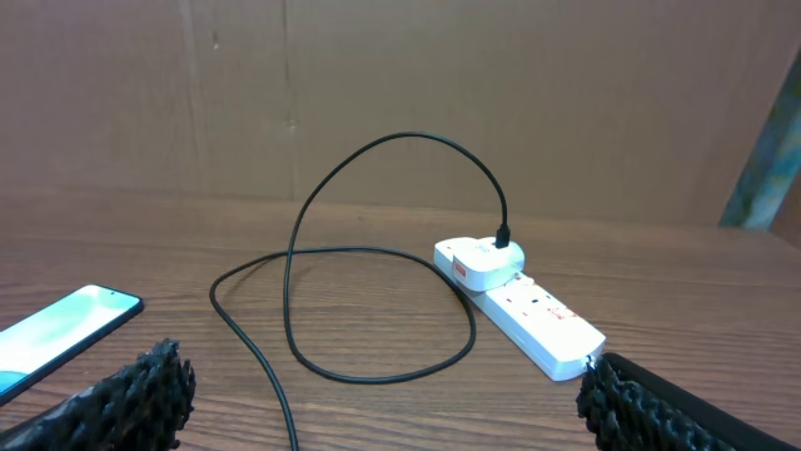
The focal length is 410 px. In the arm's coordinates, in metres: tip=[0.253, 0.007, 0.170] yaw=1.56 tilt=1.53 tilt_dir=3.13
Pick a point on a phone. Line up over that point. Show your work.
Phone: at (65, 327)
Where the gripper would land: below the picture
Gap right in the picture ≈ -0.281 m
Gap up in the picture ≈ 0.200 m
Picture right, in the arm's axes = (cos(yaw), sin(yaw)) = (cos(1.56), sin(1.56)) = (0.011, 1.000)
Picture up, in the arm's axes = (-sin(yaw), cos(yaw)) = (-1.000, 0.011)
Move = gap right · picture right + gap up · picture up = -0.281 · (0.011, 1.000) + 0.200 · (-1.000, 0.011) = (-0.203, -0.279) m
Target = tip + move = (0.253, 0.007) + (-0.203, -0.279) = (0.050, -0.272) m
Distance to move = √((-0.203)² + (-0.279)²) = 0.345 m
Lined up to begin with (within 0.02 m)? 0.345 ≥ 0.02, so no
